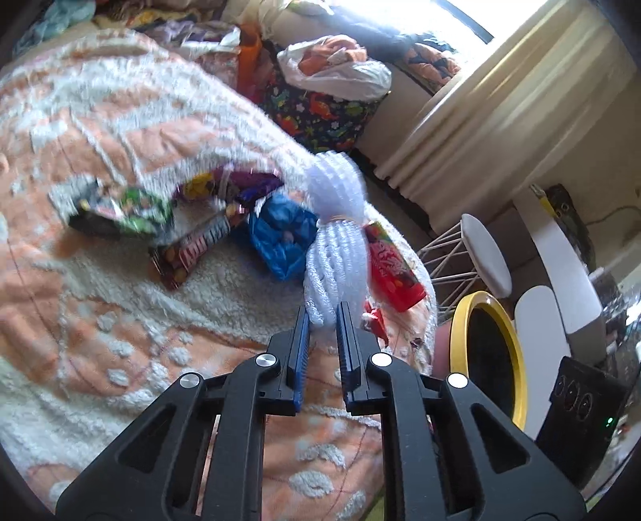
In the real scene, point (214, 267) and the blue plastic bag at (281, 237) are separated by 5 cm, point to point.
From point (402, 363) to point (456, 176) it is 133 cm.
A straight line from point (465, 70) to the brown striped wrapper at (192, 249) would be 125 cm long.
Of the brown striped wrapper at (192, 249) and point (456, 176), the one farther from the camera is point (456, 176).
The z-distance from the camera to the blue plastic bag at (281, 237) is 17 cm.
Looking at point (390, 98) and point (259, 176), what sits nearer the lens is point (259, 176).
Seen from the camera, point (214, 267) lies at a depth of 15 cm.
